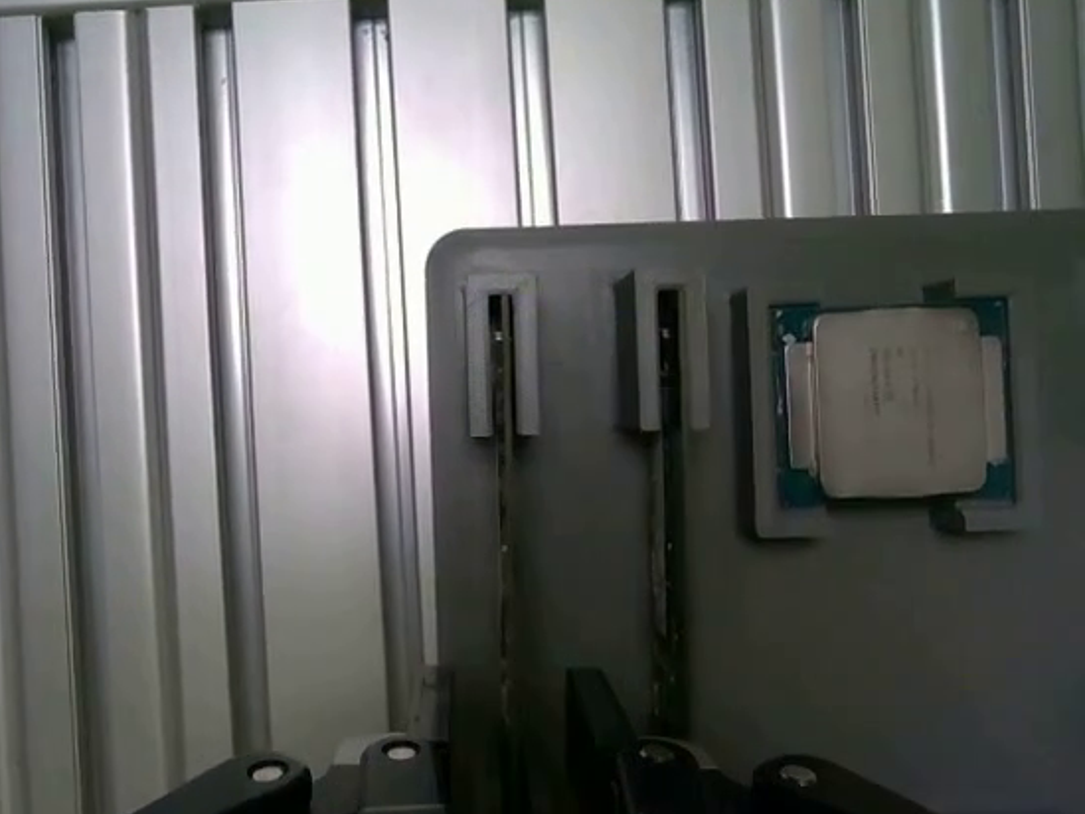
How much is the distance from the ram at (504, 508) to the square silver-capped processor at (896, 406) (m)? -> 0.09
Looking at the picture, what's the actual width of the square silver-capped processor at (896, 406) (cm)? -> 4
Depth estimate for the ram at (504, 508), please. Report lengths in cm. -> 18
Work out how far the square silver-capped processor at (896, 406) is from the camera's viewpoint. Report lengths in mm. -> 172
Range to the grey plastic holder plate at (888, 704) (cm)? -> 18
